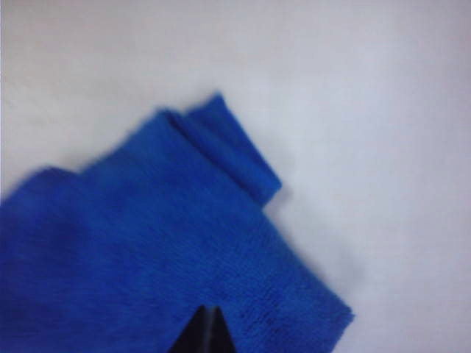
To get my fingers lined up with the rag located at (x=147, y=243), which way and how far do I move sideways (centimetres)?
3.4 to the left
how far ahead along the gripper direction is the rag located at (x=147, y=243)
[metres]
0.052
